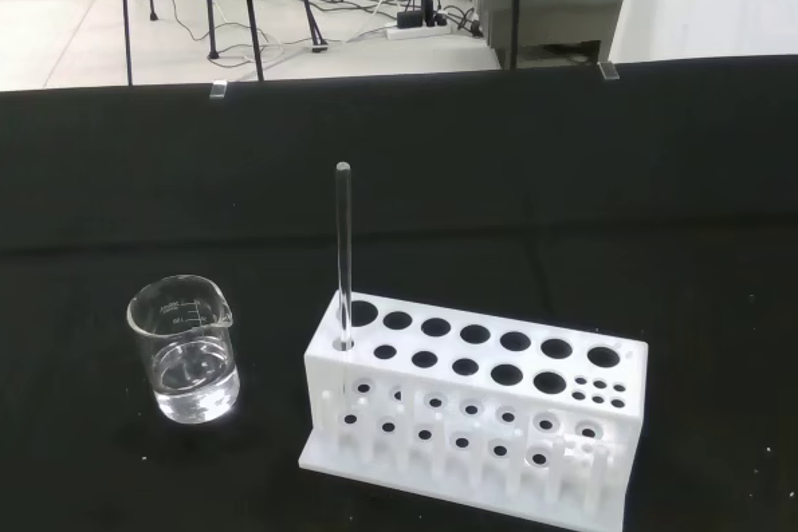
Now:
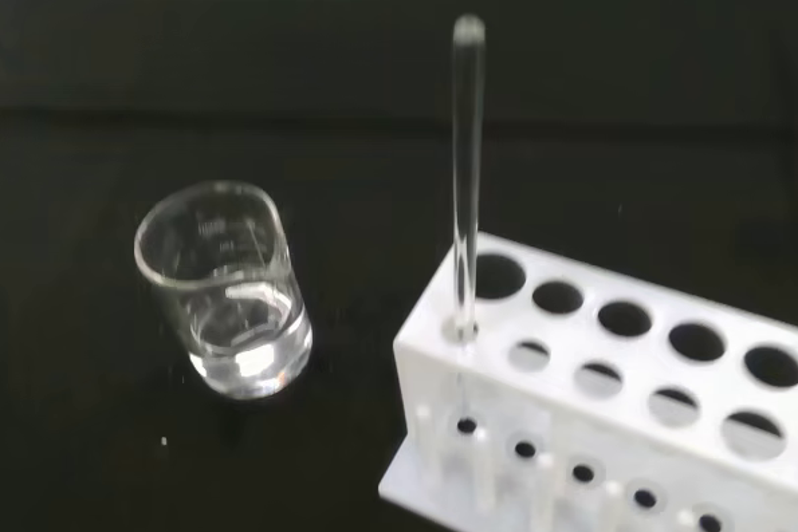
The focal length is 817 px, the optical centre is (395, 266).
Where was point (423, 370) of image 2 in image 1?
[322, 372]
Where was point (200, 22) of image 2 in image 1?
[115, 182]
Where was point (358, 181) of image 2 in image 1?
[255, 281]
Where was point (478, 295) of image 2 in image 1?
[352, 323]
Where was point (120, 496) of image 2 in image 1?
[118, 494]
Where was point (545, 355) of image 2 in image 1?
[394, 351]
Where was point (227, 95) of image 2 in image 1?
[146, 232]
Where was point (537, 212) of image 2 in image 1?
[379, 289]
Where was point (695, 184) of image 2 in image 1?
[477, 264]
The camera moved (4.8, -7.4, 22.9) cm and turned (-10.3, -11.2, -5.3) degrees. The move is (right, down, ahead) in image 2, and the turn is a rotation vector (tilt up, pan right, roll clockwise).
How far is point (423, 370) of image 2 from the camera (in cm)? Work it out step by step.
In image 1: (322, 372)
Lens distortion: small
Corrected for the turn = (322, 372) rotated by (10.3, 11.2, 5.3) degrees = (480, 225)
Disparity in y = 225 - 370 = -145 px
Pixels from centre = 225 - 266 = -41 px
Depth = (focal length × move down - pixels from centre × move ahead) / disparity = (817 × (-7.4) - (-41) × 22.9) / (-145) = (-6045.8 - (-938.9)) / (-145) = -5106.9 / (-145) = 35.2 cm
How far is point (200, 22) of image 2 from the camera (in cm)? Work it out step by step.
In image 1: (115, 182)
Lens distortion: small
Corrected for the turn = (115, 182) rotated by (10.3, 11.2, 5.3) degrees = (293, 18)
Disparity in x = 293 - 200 = 93 px
Pixels from centre = 293 - 395 = -102 px
Depth = (focal length × move right - pixels from centre × move ahead) / disparity = (817 × 4.8 - (-102) × 22.9) / 93 = (3921.6 - (-2335.8)) / 93 = 6257.4 / 93 = 67.3 cm
